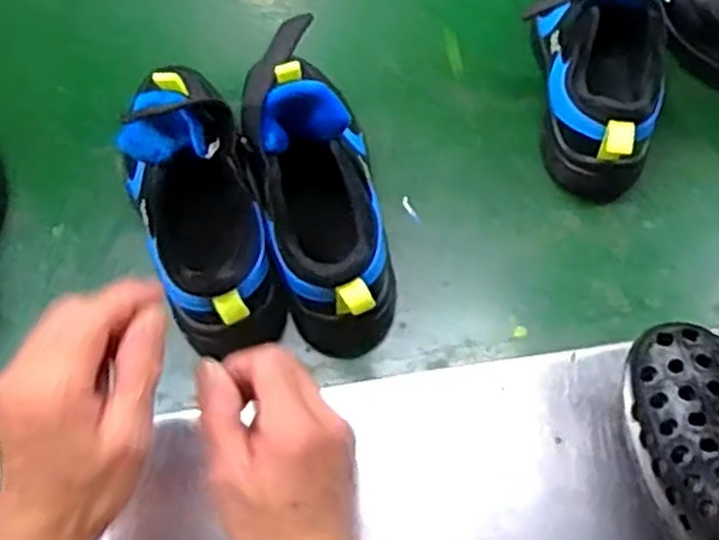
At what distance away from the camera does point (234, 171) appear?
1.722 ft

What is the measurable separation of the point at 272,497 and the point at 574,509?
0.201m

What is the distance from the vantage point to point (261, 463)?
419mm

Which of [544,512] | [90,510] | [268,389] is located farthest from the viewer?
[544,512]

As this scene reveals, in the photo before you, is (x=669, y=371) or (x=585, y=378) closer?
(x=669, y=371)

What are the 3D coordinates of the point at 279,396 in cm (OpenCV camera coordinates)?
(-4.2, 6.5, 42.6)

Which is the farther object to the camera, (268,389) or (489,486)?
(489,486)

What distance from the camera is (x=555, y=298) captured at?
587 mm

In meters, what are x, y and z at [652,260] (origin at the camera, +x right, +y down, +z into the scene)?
(0.219, -0.009, 0.594)

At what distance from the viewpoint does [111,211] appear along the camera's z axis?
2.047 ft

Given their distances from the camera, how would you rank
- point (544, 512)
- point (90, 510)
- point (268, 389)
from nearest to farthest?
point (90, 510) → point (268, 389) → point (544, 512)

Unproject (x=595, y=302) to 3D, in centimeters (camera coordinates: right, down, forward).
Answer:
(17.3, 2.2, 58.5)

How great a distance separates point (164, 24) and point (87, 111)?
0.107 m

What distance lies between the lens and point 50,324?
1.311 ft

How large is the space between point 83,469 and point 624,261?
0.404 meters

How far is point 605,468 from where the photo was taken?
509 mm

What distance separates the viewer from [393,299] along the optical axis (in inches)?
23.01

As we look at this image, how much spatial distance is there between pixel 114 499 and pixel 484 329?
28.7 centimetres

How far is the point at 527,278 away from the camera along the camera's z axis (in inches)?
23.26

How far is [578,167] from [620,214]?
0.051 m

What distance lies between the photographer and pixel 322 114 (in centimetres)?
51.6

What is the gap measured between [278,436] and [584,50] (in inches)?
13.79
